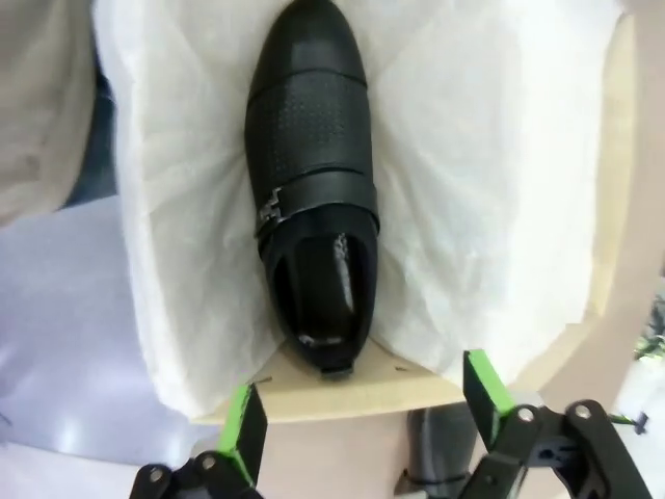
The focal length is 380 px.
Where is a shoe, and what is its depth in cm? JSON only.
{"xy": [308, 130], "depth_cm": 22.5}
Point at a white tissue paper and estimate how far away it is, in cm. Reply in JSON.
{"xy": [485, 87], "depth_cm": 18.5}
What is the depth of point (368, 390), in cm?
25.3
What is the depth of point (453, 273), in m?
0.229
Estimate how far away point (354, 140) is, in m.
0.232
